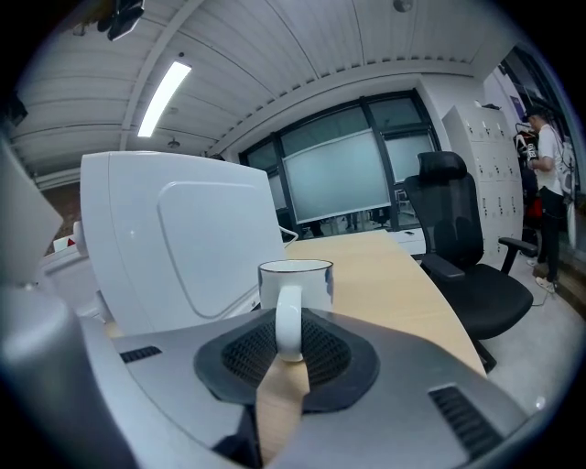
The camera is separated from point (288,152) by 7.9 feet.
Point (323,213) appears at a camera distance of 7.8 feet.
Point (325,217) lies at roughly 7.8 feet from the camera.
In camera coordinates, point (384,183) has a depth of 5.9 feet.
